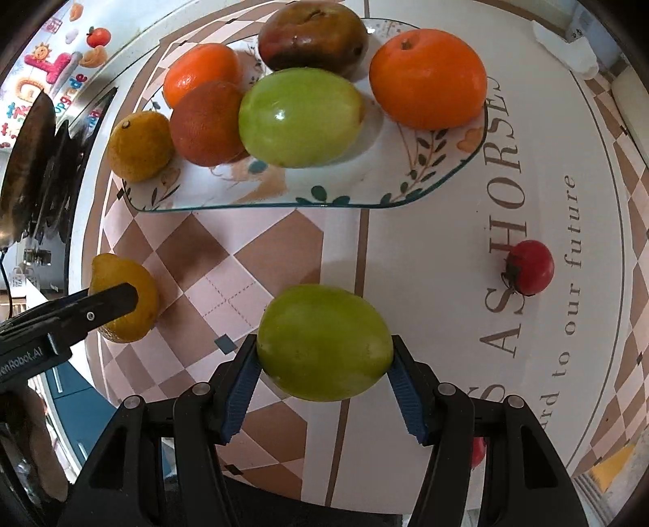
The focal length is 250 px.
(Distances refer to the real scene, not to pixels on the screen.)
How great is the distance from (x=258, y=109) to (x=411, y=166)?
0.080m

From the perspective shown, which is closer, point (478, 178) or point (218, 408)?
point (218, 408)

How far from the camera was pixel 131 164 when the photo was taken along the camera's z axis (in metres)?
0.123

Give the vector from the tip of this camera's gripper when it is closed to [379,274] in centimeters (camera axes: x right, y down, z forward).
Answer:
(3.0, -3.7, 0.4)

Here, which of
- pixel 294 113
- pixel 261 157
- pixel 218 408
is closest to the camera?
pixel 218 408

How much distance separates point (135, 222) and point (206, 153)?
0.426ft

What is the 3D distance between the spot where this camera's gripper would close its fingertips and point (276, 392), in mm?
53

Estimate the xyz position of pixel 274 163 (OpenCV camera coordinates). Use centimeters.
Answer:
(-2.3, -5.4, 11.1)

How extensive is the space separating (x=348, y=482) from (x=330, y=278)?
0.490 feet

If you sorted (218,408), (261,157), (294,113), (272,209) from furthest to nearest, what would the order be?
(272,209) > (261,157) > (294,113) > (218,408)

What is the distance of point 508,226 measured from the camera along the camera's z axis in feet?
0.378

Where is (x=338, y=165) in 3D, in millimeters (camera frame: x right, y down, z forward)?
(8, -61, 129)

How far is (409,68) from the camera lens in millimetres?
77

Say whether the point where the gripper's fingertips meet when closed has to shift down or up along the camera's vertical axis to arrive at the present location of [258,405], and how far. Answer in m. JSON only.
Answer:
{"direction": "down", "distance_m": 0.052}

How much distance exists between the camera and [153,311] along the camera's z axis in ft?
0.474

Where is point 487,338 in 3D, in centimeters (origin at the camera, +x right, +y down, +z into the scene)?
(9.5, 3.6, 11.8)

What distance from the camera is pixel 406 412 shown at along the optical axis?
0.078 metres

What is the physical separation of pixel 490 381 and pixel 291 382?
0.118 meters

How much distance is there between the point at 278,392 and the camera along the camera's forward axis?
147 millimetres

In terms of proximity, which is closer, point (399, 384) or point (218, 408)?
point (218, 408)

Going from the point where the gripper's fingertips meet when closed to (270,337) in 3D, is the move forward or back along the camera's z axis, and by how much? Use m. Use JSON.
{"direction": "back", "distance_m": 0.030}

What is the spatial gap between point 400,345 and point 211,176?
0.155m

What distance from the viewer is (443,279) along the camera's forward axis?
0.410 feet

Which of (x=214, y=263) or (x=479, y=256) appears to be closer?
(x=479, y=256)

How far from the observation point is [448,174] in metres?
0.097

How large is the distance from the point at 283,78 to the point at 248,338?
0.402 feet

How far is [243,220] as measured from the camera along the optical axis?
15.3 centimetres
